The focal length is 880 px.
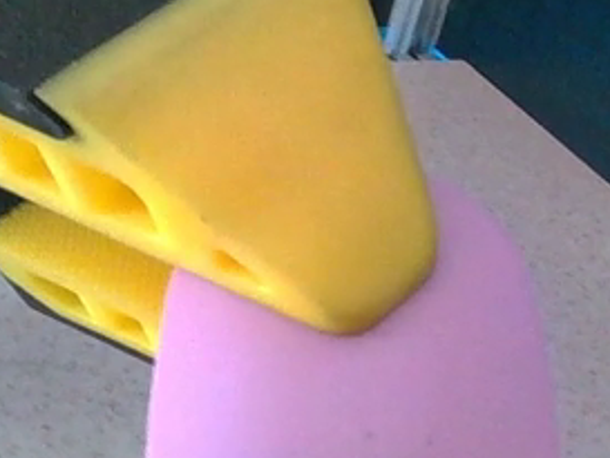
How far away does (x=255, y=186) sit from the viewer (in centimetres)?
7.9

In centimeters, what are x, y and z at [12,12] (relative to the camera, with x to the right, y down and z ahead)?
(-2.7, -2.0, 8.1)

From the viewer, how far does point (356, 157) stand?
0.269 ft

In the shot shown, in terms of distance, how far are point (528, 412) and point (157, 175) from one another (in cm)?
4.2

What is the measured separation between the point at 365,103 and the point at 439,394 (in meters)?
0.029

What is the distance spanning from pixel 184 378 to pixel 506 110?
2.481 ft

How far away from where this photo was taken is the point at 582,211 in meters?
0.684

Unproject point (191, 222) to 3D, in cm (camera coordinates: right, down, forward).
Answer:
(-1.0, -0.1, 7.9)

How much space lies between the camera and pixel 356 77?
8.2 centimetres

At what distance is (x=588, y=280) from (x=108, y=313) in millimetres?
525

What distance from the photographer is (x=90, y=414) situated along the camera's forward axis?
0.427m

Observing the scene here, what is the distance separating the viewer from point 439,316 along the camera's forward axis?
0.090 meters

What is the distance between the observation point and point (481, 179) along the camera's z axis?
2.261ft

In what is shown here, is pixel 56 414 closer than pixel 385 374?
No

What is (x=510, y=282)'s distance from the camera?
93 mm

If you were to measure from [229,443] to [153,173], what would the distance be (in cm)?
2.7

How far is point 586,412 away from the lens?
49.9 cm

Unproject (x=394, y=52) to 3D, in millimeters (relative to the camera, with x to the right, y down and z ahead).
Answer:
(97, -190, 934)

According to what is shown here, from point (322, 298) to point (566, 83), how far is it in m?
0.736
